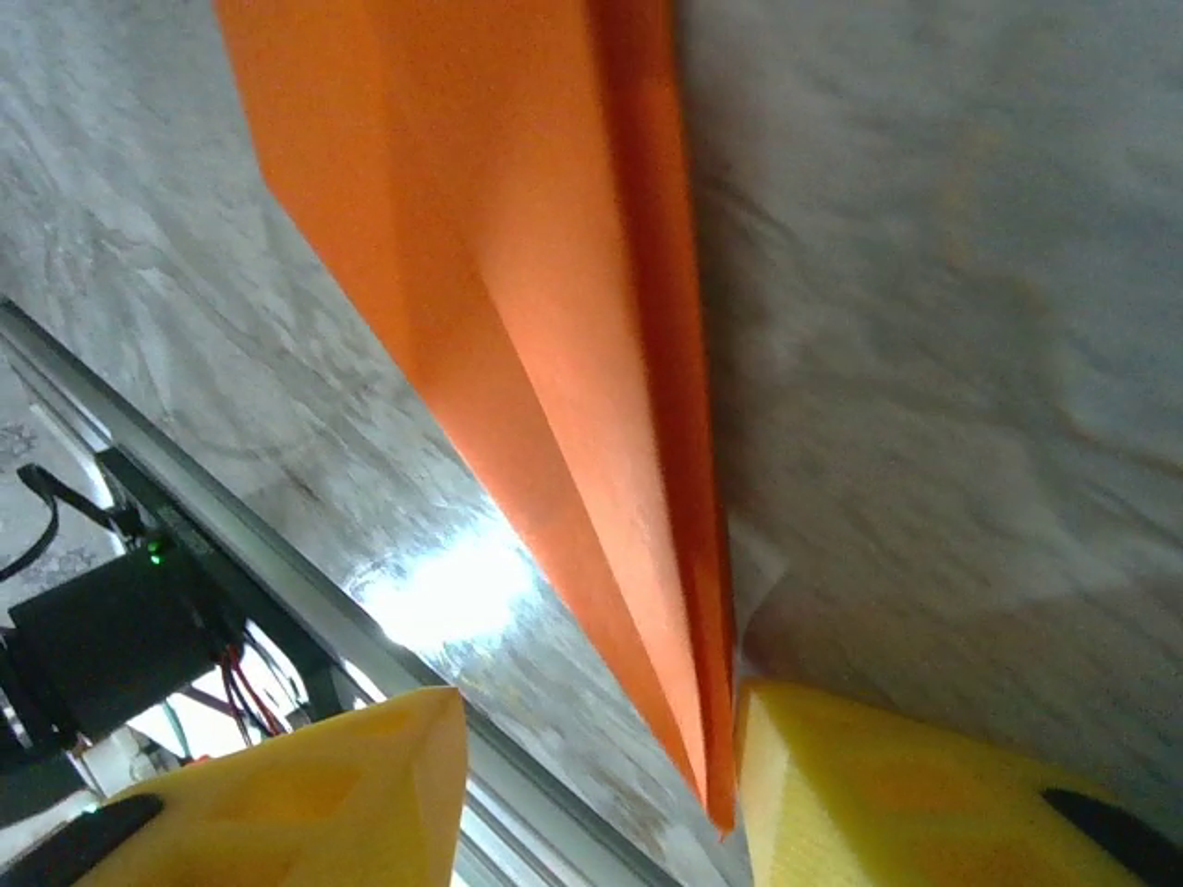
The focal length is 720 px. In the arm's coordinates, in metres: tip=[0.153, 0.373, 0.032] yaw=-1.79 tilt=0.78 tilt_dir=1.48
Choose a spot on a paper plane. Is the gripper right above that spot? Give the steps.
Paper plane: at (536, 370)
Spot straight below the gripper: (660, 666)
Error right in the picture ~ -0.023 m
Error up in the picture ~ 0.038 m
Picture right, in the arm's axes = (cos(yaw), sin(yaw)) = (cos(-1.79), sin(-1.79)) = (-0.217, -0.976)
Picture up, in the arm's axes = (-sin(yaw), cos(yaw)) = (0.976, -0.217)
Move = error right * picture right + error up * picture up = -0.023 * (-0.217, -0.976) + 0.038 * (0.976, -0.217) = (0.042, 0.014) m
New position = tip + move = (0.153, 0.373) + (0.042, 0.014) = (0.195, 0.387) m
Distance to move = sqrt(0.042**2 + 0.014**2) = 0.044 m
Lined up (within 0.02 m)? 0.044 >= 0.02, so no
